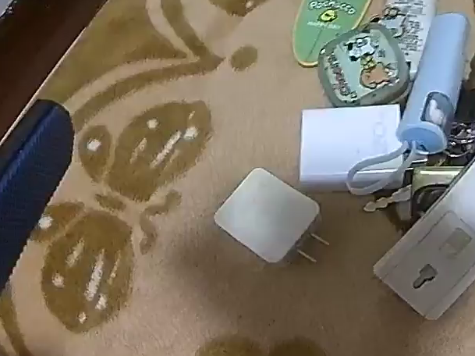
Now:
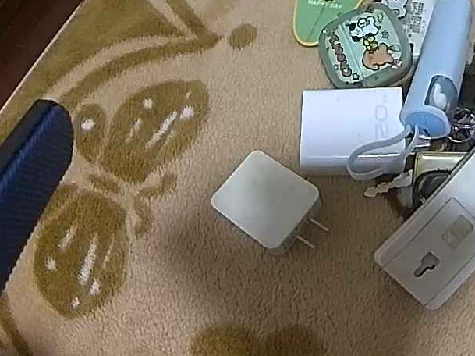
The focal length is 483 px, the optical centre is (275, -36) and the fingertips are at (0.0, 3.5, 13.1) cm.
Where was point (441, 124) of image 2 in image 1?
[438, 139]
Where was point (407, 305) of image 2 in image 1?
[407, 316]
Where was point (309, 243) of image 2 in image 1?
[310, 257]
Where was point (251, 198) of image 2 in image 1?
[253, 214]
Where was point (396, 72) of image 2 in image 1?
[393, 89]
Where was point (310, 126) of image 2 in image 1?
[310, 144]
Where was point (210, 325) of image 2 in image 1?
[215, 338]
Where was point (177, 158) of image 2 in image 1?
[180, 177]
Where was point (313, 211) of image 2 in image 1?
[314, 225]
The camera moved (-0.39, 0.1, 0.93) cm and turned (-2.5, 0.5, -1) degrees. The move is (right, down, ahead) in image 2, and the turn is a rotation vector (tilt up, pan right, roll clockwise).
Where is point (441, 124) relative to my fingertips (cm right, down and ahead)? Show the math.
In image 1: (438, 139)
Lens distortion: significant, but it mostly cancels in the depth
Corrected for the turn = (438, 139) rotated by (2.5, -0.5, 1) degrees = (428, 118)
Disparity in x = 428 - 441 = -13 px
Pixels from centre = 428 - 275 = 153 px
Depth = (focal length * move right - pixels from centre * move ahead) / disparity = (483 * (-0.39) - 153 * 0.93) / (-13) = (-188.37 - 142.29) / (-13) = -330.66 / (-13) = 25.4 cm
Right of the camera ~ 9.5 cm
Down from the camera ~ 9.1 cm
Offset = (right, down, depth) - fingertips = (9.5, 9.1, 25.4) - (0.0, 3.5, 13.1) = (9.5, 5.6, 12.3) cm
Between the fingers? no
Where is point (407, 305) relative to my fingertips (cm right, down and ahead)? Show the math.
In image 1: (407, 316)
Lens distortion: too large to triangulate
Depth ~ 20.8 cm
Right of the camera ~ 7.2 cm
Down from the camera ~ 18.6 cm
Offset = (right, down, depth) - fingertips = (7.2, 18.6, 20.8) - (0.0, 3.5, 13.1) = (7.2, 15.1, 7.7) cm
Between the fingers? no
